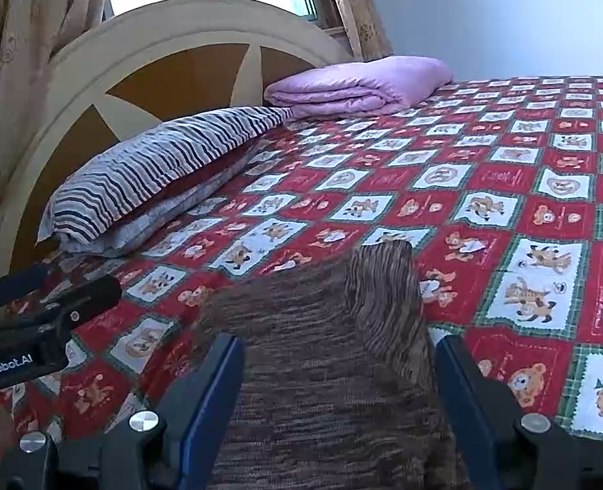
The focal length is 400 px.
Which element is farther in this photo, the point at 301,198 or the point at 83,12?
the point at 83,12

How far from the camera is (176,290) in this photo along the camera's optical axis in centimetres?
51.4

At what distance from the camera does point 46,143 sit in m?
0.870

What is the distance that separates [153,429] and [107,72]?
113.9 cm

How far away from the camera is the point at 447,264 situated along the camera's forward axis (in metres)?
0.395

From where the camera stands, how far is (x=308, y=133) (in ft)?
3.691

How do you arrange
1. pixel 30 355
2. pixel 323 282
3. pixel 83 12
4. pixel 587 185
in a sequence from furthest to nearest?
pixel 83 12, pixel 587 185, pixel 323 282, pixel 30 355

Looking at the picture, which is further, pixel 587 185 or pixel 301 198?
pixel 301 198

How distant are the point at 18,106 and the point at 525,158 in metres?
1.087

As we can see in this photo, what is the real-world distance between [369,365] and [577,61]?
209.4 cm

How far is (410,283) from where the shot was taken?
313 millimetres

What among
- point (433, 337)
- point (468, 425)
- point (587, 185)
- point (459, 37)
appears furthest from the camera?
point (459, 37)

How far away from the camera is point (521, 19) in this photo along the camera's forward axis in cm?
159.3

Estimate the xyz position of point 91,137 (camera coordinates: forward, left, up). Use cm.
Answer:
(96.3, 57.9, 28.6)

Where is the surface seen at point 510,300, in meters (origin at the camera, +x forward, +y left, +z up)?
(0.316, -0.182, -0.050)

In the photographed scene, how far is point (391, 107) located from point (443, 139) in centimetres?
36.9

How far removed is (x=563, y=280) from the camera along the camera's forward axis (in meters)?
0.313

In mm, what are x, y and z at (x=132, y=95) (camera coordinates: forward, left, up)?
(1030, 494, 424)

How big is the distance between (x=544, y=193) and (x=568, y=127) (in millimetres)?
306

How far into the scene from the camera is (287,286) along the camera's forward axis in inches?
14.48

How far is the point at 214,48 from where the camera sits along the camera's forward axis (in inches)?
47.36

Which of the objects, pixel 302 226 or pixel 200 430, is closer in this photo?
pixel 200 430

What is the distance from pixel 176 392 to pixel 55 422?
14.29 inches
